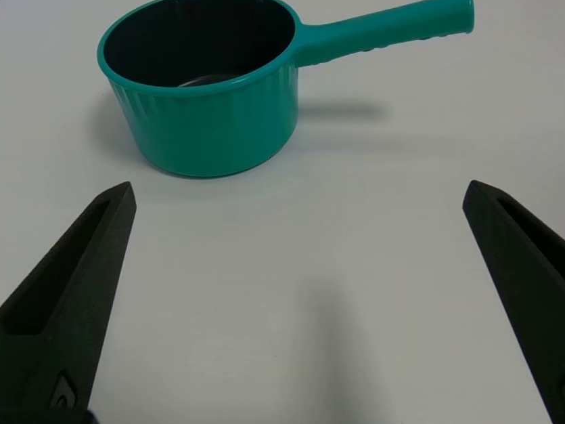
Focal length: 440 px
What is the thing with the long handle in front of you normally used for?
Holding or scooping liquids, or cooking
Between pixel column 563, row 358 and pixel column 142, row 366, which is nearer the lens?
pixel column 563, row 358
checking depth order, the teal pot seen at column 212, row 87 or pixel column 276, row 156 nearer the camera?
the teal pot seen at column 212, row 87
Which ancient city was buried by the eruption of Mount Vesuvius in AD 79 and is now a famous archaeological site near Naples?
The city was Pompeii, which was buried under volcanic ash and pumice.
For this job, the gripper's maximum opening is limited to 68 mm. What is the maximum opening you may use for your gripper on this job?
68 mm
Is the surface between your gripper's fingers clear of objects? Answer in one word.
Yes
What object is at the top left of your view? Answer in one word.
Pot
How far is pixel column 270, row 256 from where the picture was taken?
215 millimetres
